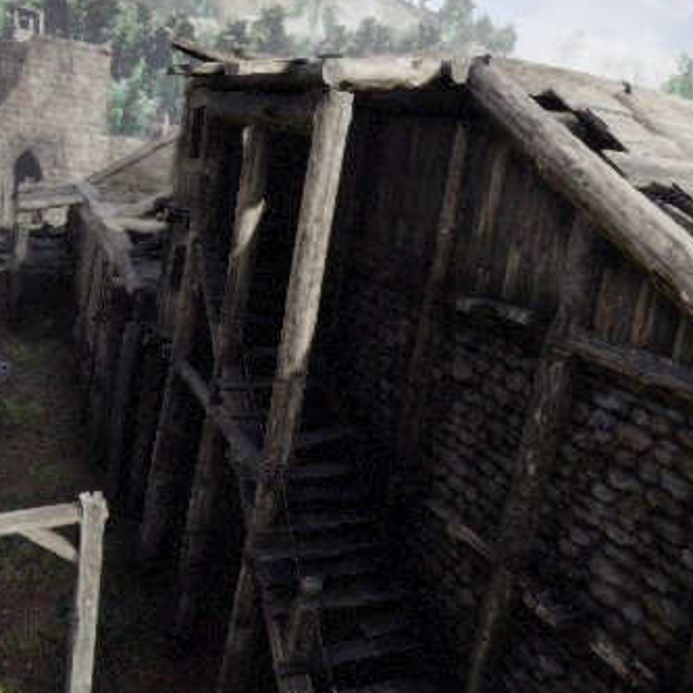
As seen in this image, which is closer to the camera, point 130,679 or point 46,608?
point 130,679

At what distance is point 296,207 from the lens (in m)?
13.3

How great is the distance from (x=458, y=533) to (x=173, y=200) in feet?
30.5

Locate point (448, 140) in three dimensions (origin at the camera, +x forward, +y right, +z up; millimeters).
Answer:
(9605, 1442, 2993)

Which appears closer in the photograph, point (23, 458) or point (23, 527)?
point (23, 527)

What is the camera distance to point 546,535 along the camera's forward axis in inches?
315

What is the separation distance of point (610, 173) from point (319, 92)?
11.7 ft

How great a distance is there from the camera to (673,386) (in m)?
6.67

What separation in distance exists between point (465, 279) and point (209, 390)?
505 cm

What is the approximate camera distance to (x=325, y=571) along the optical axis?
9653mm

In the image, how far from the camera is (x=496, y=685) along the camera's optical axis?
861cm

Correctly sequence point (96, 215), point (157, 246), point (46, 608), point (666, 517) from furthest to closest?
1. point (96, 215)
2. point (157, 246)
3. point (46, 608)
4. point (666, 517)

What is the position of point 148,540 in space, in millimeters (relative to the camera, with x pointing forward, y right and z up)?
(14215, -4275, -4114)

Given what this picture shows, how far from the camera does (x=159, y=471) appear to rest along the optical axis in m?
13.8

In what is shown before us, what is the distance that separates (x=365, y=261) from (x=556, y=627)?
623cm

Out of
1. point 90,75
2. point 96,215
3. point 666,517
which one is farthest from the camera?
point 90,75

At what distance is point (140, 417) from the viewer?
51.5ft

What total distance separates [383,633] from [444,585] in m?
1.07

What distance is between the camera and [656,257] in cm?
677

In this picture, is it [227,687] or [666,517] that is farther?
[227,687]

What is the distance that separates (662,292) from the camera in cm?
674

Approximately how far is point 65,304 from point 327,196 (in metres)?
22.2

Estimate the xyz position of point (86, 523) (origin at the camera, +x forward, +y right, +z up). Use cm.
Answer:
(854, -340, -228)
